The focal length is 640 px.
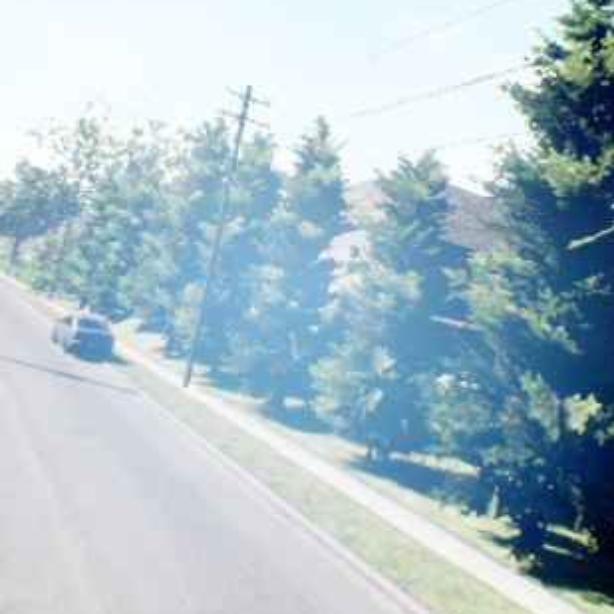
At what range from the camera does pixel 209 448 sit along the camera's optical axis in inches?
636

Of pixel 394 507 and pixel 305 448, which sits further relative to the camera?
pixel 305 448

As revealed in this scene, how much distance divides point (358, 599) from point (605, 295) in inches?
305

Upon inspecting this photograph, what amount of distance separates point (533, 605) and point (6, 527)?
26.4 feet

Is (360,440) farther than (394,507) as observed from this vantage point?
Yes

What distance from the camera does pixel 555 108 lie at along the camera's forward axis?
13638 millimetres

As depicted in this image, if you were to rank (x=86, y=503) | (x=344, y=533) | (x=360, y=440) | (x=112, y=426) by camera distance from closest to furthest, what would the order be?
(x=86, y=503) → (x=344, y=533) → (x=112, y=426) → (x=360, y=440)

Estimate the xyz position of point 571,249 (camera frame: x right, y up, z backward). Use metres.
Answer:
(5.39, 1.30, -13.81)

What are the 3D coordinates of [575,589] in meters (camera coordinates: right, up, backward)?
(4.62, -4.83, -12.71)

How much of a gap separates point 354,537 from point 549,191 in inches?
310

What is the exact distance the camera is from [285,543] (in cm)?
1127

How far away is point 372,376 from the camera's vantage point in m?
18.8

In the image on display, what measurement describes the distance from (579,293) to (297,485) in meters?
7.06

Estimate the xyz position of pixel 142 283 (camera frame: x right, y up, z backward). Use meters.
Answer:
(-8.96, 1.38, -33.58)

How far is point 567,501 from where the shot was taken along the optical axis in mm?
13359

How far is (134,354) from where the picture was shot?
99.8 feet

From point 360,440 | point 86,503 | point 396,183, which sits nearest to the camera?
point 86,503

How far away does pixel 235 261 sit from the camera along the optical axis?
2721cm

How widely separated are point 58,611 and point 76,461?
557cm

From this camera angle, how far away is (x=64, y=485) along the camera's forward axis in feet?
36.8

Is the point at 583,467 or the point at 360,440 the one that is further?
the point at 360,440

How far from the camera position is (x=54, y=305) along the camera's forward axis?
5056 centimetres

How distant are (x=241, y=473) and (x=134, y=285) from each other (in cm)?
2464
